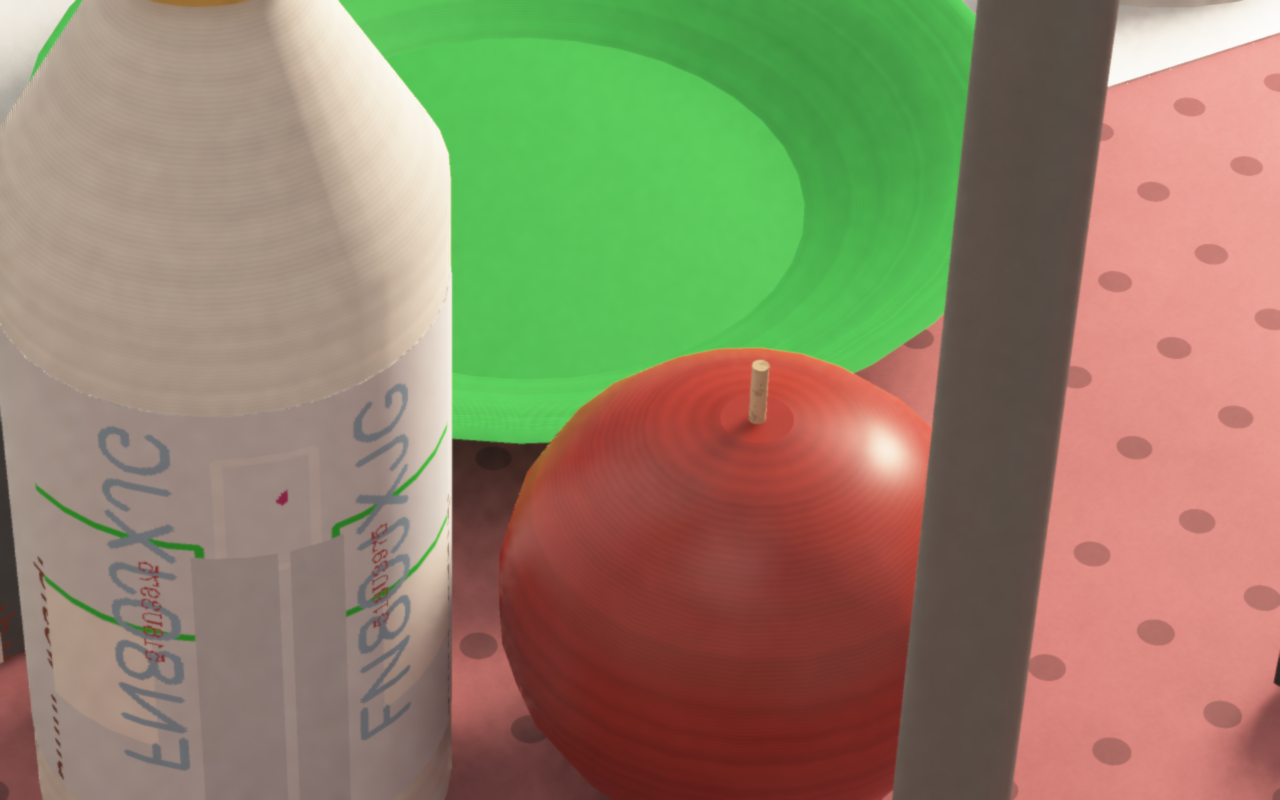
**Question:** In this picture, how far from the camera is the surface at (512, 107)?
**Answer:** 72.5 cm

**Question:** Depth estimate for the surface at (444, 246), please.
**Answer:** 52.3 cm

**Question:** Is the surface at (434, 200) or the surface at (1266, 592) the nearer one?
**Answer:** the surface at (434, 200)

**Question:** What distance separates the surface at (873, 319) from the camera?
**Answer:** 65.7 cm

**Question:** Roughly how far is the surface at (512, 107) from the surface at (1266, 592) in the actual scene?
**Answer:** 18.0 cm

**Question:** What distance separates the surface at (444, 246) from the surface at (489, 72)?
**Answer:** 21.4 cm

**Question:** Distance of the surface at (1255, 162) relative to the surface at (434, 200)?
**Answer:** 25.7 cm

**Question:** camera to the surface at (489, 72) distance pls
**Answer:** 73.3 cm

